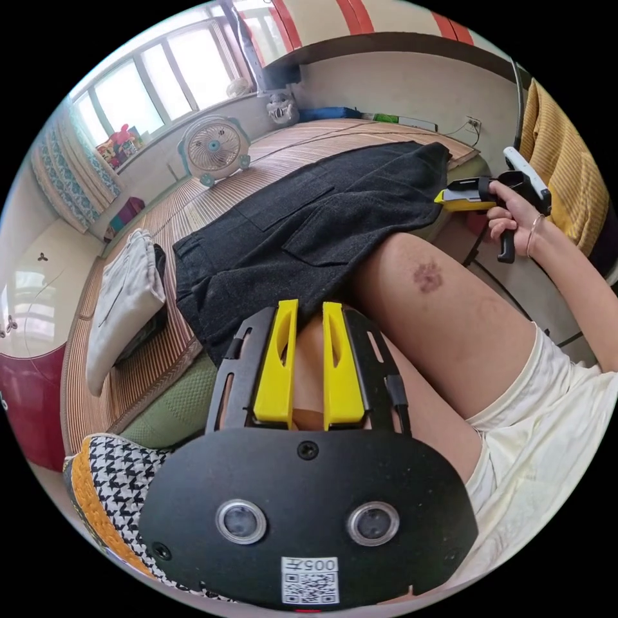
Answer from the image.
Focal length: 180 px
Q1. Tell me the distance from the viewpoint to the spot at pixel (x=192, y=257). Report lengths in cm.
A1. 38.4

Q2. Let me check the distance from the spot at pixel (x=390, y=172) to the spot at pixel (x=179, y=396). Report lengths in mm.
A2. 746

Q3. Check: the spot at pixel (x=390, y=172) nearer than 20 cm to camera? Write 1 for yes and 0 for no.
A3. 0

